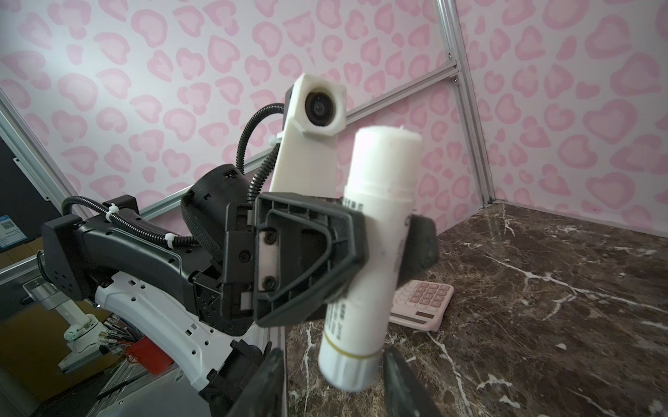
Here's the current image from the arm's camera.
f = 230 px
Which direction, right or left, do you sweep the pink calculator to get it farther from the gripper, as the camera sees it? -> right
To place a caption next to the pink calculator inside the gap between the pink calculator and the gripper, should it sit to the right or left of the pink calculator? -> left
